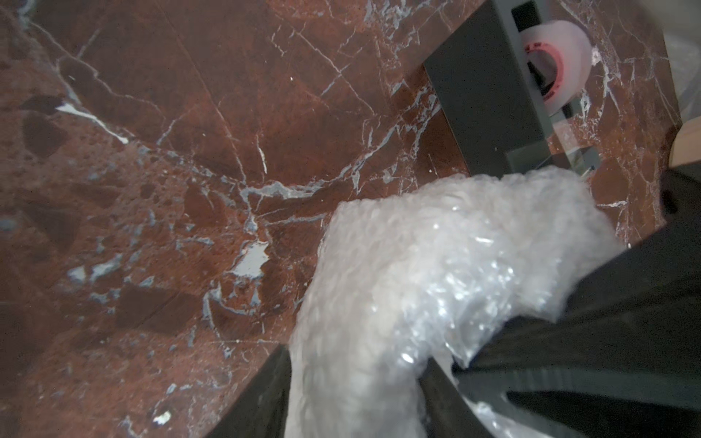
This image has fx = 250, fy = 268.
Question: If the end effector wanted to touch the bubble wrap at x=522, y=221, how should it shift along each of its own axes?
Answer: 59 millimeters to the right; 49 millimeters up; 12 millimeters forward.

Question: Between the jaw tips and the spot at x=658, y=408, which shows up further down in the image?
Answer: The spot at x=658, y=408.

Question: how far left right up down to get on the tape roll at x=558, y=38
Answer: 111 millimeters to the right; 109 millimeters up.

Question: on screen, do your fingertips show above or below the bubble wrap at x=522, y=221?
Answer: Below.

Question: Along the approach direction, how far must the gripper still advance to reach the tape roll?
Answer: Around 94 millimeters.

